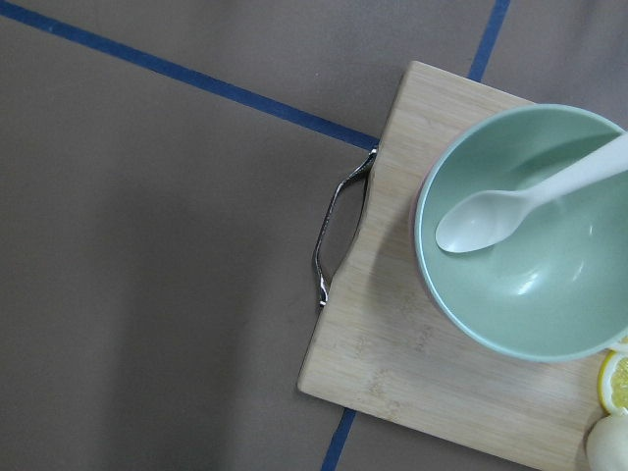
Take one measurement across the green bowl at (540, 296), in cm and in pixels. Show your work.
Actual size ≈ 13.1 cm
Edge pixels: (520, 108), (520, 358)
Size in the image = 358 - 108 = 250 px
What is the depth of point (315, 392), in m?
0.31
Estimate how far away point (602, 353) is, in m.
0.32
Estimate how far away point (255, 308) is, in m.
0.32
